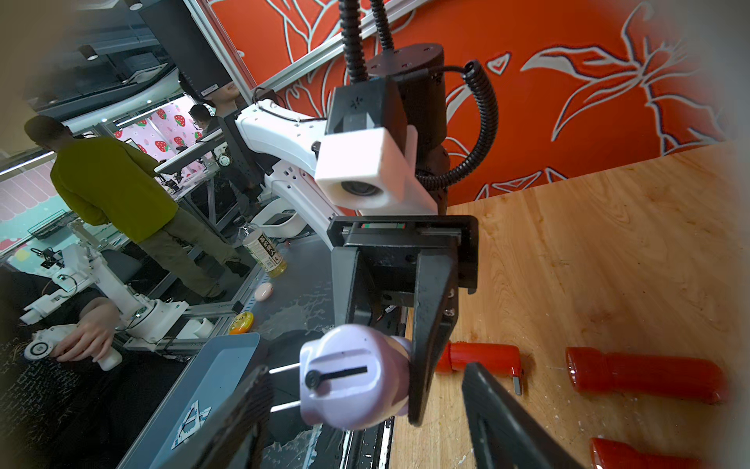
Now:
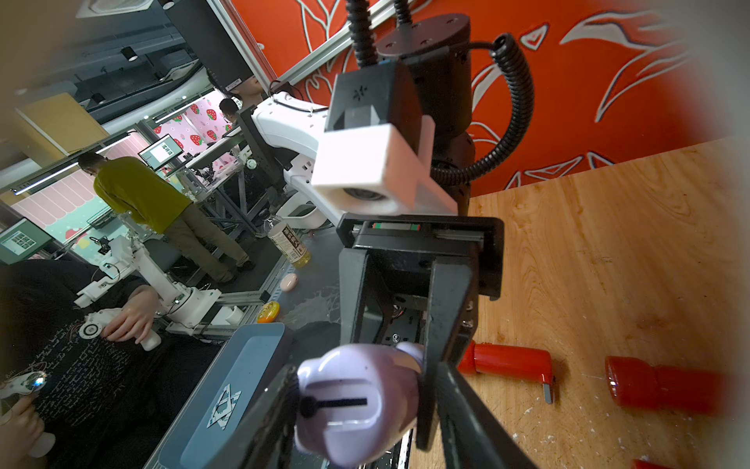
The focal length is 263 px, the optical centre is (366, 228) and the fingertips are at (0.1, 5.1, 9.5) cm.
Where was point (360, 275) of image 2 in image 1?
[352, 270]
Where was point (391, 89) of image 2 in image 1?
[383, 100]
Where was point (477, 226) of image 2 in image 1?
[455, 223]
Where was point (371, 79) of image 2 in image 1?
[366, 91]
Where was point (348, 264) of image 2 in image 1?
[340, 260]
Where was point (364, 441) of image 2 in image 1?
[366, 402]
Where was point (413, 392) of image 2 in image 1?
[404, 369]
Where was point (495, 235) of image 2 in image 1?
[471, 231]
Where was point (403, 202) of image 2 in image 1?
[395, 195]
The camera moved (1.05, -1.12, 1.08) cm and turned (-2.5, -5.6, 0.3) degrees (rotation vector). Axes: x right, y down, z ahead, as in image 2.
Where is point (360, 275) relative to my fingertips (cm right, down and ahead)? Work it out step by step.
Match in image 1: (352, 270)
Lens distortion: small
Without the rotation = (352, 270) rotated by (2.5, 5.6, -0.3) degrees = (378, 258)
Shift in x = 378 − 360 = 18 px
Pixels from centre = 378 − 366 = 12 px
Depth = (focal length × move right − pixels from centre × move ahead) / shift = (263 × 1.05 − 12 × 1.08) / 18 = (276.15 − 12.96) / 18 = 263.19 / 18 = 14.6 cm
Right of the camera ≈ -0.3 cm
Down from the camera ≈ 2.4 cm
Offset = (right, down, depth) − fingertips = (-0.3, 2.4, 14.6) − (0.1, 5.1, 9.5) = (-0.4, -2.7, 5.1) cm
Between the fingers? no
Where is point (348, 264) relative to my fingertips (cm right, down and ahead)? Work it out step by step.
Match in image 1: (340, 260)
Lens distortion: small
Without the rotation = (340, 260) rotated by (2.5, 5.6, -0.3) degrees = (366, 248)
Shift in x = 366 − 348 = 18 px
Pixels from centre = 366 − 366 = 0 px
Depth = (focal length × move right − pixels from centre × move ahead) / shift = (263 × 1.05 − 0 × 1.08) / 18 = (276.15 − 0) / 18 = 276.15 / 18 = 15.3 cm
Right of the camera ≈ -1.1 cm
Down from the camera ≈ 1.9 cm
Offset = (right, down, depth) − fingertips = (-1.1, 1.9, 15.3) − (0.1, 5.1, 9.5) = (-1.2, -3.2, 5.8) cm
Between the fingers? no
